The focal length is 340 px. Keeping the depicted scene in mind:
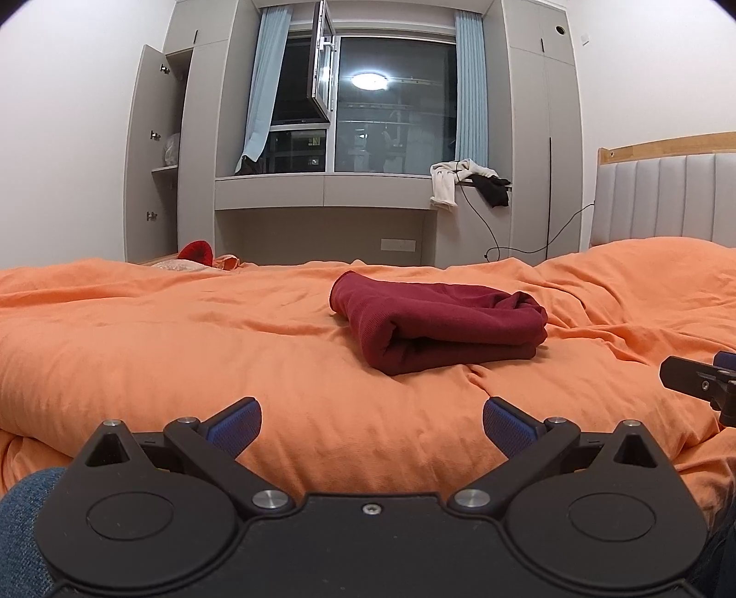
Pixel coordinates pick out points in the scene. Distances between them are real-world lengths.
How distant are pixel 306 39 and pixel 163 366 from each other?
10.238 ft

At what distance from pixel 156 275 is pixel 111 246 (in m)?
1.493

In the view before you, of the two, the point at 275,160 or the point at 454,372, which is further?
the point at 275,160

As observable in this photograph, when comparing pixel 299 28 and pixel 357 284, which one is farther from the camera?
pixel 299 28

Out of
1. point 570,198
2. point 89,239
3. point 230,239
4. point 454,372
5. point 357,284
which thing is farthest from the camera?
point 230,239

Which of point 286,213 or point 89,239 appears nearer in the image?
point 89,239

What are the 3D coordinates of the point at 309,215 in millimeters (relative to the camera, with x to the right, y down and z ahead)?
(-505, -757, 2434)

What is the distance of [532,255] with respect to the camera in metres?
2.009

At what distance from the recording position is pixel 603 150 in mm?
1377

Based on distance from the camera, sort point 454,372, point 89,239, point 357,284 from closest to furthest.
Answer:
point 454,372, point 357,284, point 89,239

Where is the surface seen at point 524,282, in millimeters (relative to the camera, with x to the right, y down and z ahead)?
(340, -82, 743)

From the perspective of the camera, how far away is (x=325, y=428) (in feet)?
0.751

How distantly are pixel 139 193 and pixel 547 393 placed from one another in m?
2.459

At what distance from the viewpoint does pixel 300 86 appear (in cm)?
230.0

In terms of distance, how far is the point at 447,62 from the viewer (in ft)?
7.907

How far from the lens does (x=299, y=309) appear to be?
0.556m

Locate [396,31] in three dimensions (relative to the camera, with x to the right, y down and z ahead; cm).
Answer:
(16.0, -241.0, 214.1)

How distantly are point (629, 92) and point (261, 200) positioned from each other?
231.3 cm

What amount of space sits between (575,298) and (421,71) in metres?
2.841

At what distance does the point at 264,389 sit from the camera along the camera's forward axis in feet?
0.848

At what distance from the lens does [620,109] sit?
1.342m

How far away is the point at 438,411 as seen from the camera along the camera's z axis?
251 mm

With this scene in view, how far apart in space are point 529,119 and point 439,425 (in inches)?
89.11
